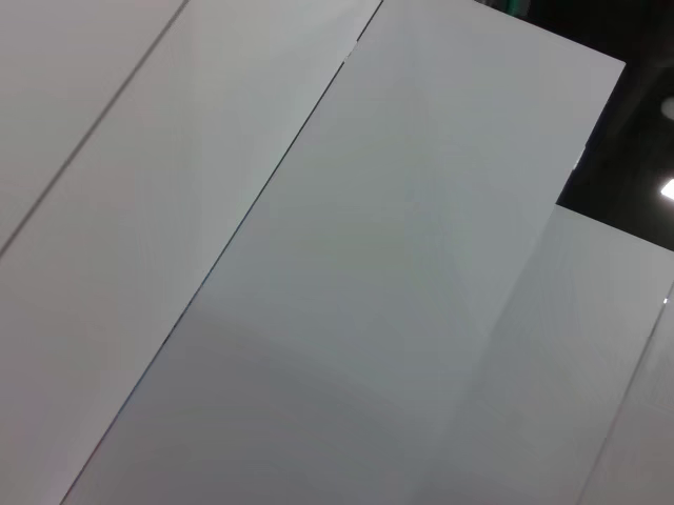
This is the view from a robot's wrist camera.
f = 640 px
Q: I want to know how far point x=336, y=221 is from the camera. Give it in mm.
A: 909mm
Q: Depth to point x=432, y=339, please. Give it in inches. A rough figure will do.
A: 34in
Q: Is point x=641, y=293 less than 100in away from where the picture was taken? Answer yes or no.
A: yes
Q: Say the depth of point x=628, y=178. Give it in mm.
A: 3770mm
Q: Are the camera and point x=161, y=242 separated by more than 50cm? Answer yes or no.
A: yes
